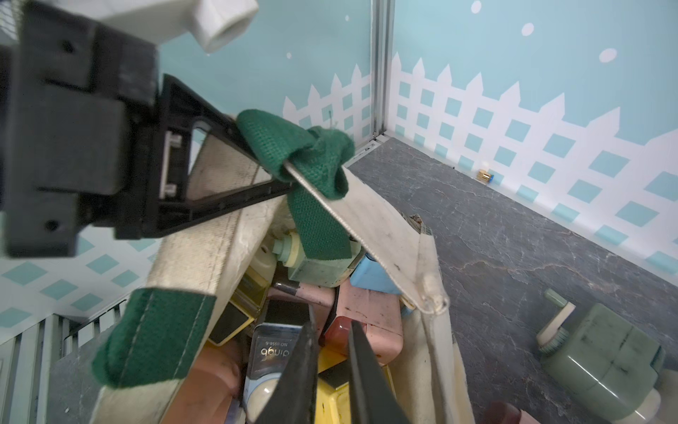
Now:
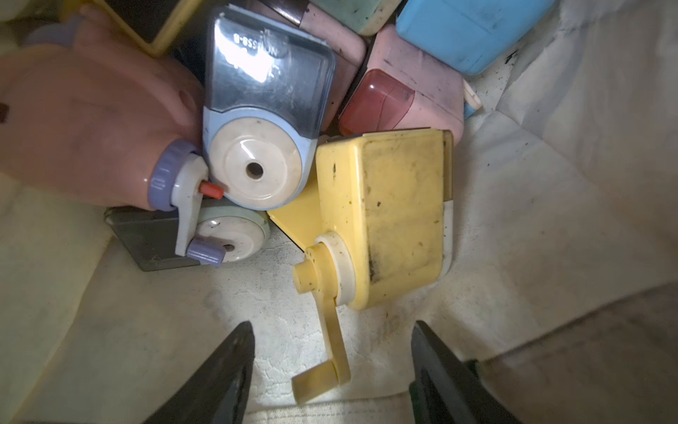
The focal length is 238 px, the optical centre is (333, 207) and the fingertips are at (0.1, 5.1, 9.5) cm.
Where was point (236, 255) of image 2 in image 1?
out of view
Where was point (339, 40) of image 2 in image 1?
[318, 298]
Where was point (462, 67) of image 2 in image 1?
[394, 293]
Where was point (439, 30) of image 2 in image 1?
[374, 283]
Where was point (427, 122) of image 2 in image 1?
[377, 344]
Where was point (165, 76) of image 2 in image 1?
[225, 361]
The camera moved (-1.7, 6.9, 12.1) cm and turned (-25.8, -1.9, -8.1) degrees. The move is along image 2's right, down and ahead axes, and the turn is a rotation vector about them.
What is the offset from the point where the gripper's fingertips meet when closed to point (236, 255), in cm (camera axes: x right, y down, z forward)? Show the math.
Match in image 1: out of view, so can't triangulate
Depth ≈ 16.2 cm
Right of the camera ≈ -6.7 cm
Down from the camera ≈ 3.0 cm
Offset = (right, down, depth) - fingertips = (-6.7, 3.0, 16.2) - (0.1, 5.1, 9.5) = (-6.8, -2.1, 6.7) cm
Would closing now pinch that exact spot? no
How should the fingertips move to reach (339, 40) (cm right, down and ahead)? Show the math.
Match in image 1: (318, 298)
Lens distortion: small, but non-square pixels can throw off triangulation
Depth ≈ 15.6 cm
Right of the camera ≈ 0.4 cm
Down from the camera ≈ -10.2 cm
Offset = (right, down, depth) - fingertips = (0.4, -10.2, 15.6) - (0.1, 5.1, 9.5) = (0.3, -15.3, 6.1) cm
Would closing now pinch that exact spot? no
